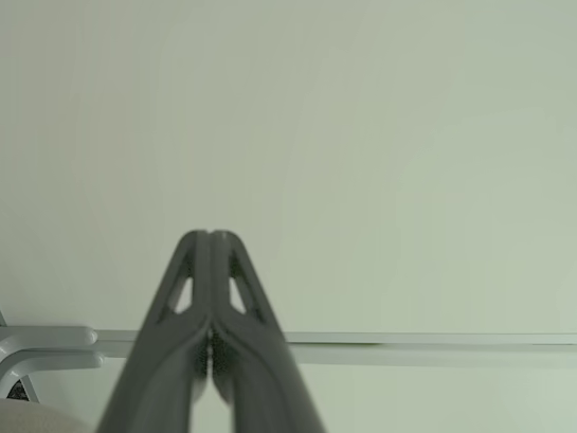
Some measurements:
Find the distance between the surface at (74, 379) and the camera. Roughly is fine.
I'd estimate 914 mm.
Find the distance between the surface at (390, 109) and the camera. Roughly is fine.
I'd estimate 688 mm.
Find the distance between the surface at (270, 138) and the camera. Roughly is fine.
I'd estimate 712 mm.
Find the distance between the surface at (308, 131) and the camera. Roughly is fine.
I'd estimate 705 mm.
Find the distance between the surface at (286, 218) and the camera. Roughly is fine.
I'd estimate 781 mm.
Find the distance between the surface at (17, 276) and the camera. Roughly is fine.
I'd estimate 805 mm.
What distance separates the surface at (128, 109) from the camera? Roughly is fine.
Approximately 677 mm.
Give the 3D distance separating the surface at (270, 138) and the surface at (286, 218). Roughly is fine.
Straight line: 129 mm.
